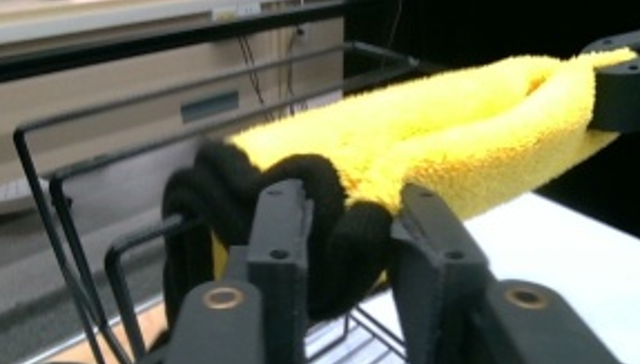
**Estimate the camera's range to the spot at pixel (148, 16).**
127.3 cm.

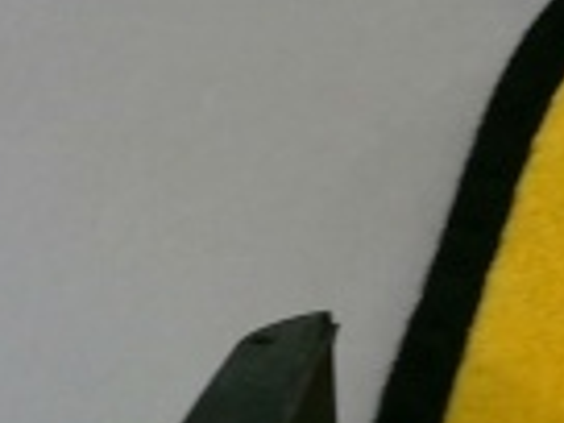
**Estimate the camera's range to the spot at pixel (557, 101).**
17.1 cm.

